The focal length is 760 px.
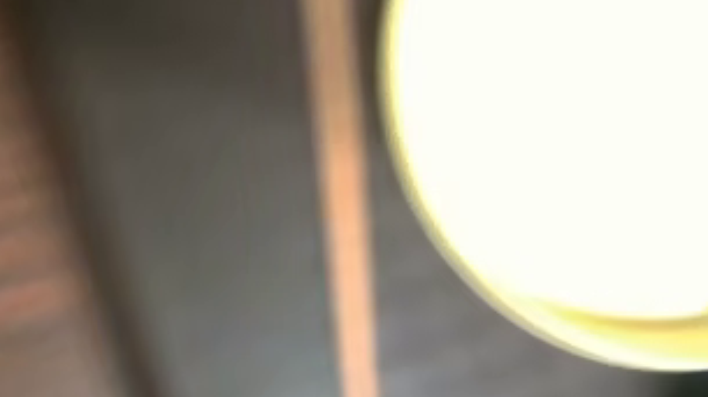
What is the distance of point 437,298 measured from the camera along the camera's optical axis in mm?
253

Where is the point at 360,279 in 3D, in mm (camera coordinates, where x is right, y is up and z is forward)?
(1, -26, 248)

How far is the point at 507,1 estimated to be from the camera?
0.257m

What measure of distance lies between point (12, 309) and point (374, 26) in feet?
0.486

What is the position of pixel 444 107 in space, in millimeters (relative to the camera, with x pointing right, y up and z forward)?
(28, 29, 250)

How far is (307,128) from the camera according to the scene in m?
0.245

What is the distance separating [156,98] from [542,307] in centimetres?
14.1

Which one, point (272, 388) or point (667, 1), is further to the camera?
point (667, 1)

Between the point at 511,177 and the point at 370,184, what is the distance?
0.153ft

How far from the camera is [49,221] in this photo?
0.229 meters

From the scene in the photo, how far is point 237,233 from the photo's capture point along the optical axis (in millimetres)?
240

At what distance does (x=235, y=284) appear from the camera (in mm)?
239

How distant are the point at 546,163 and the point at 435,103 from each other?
1.69 inches

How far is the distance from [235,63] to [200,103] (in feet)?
0.056

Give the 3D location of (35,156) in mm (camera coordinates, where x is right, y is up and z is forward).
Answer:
(-101, 13, 228)

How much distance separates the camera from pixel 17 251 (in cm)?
22.7

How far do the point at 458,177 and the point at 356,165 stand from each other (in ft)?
0.108

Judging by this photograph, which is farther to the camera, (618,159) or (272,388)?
(618,159)

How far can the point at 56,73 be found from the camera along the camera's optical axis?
0.749 ft

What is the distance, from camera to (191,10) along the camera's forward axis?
9.35 inches
